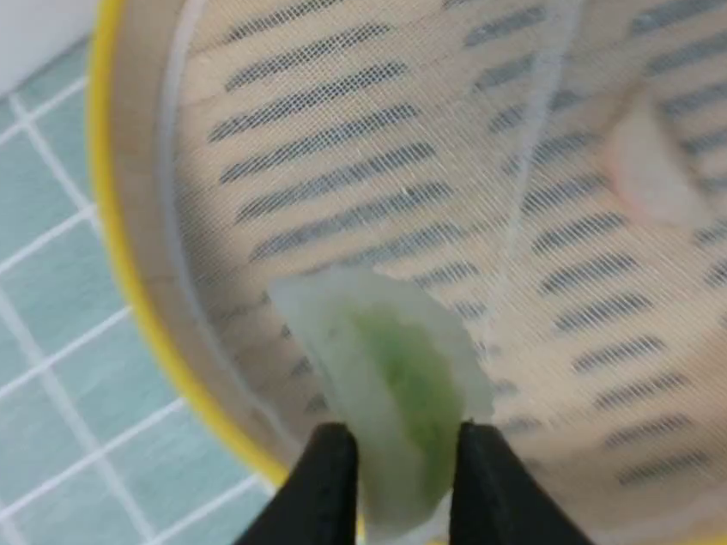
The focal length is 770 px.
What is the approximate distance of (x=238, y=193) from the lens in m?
0.25

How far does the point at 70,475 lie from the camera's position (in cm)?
29.8

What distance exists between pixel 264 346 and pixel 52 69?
0.13m

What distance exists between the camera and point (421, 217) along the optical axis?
247 millimetres

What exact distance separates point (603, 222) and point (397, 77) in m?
0.08

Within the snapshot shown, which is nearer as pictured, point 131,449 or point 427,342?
point 427,342

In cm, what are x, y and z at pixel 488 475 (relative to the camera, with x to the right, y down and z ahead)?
(1.6, 2.5, 9.6)

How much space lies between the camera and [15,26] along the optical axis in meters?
0.25

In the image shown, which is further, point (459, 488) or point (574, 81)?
point (574, 81)

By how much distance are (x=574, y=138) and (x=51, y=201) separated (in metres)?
0.19

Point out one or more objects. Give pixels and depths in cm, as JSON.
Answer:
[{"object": "paper liner", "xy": [351, 143], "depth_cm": 24.8}, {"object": "green dumpling", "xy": [393, 359], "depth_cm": 12.6}]

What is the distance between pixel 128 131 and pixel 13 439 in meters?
0.15

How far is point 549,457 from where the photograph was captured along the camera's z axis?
244mm

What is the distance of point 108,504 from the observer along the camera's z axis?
0.30m

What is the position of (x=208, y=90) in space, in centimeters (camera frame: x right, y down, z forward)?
(-4.9, -5.8, 24.9)

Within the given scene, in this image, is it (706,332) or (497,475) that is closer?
(497,475)

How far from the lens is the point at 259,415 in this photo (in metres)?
0.23

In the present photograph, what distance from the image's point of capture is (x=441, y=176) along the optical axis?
0.807ft
